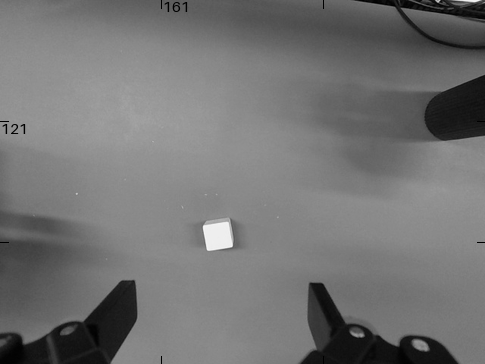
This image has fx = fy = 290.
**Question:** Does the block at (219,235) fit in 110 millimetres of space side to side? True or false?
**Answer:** True.

